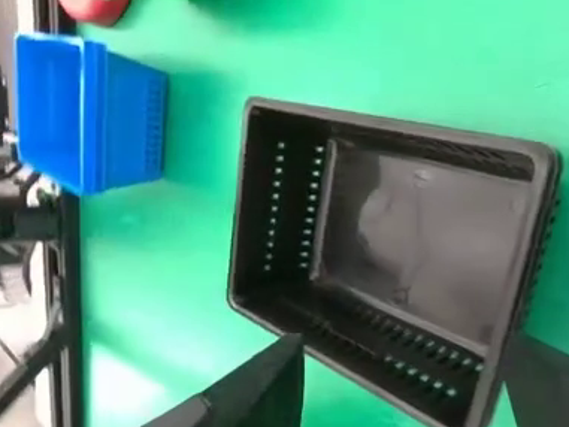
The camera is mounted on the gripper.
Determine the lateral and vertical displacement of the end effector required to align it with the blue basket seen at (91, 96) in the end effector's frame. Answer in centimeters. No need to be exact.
Aligning the claw with the blue basket seen at (91, 96) in the gripper's frame takes 21 cm to the left and 5 cm up.
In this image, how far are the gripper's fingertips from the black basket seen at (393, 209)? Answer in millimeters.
Around 162 mm to the black basket seen at (393, 209).
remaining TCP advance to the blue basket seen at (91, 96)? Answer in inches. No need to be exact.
11 in.
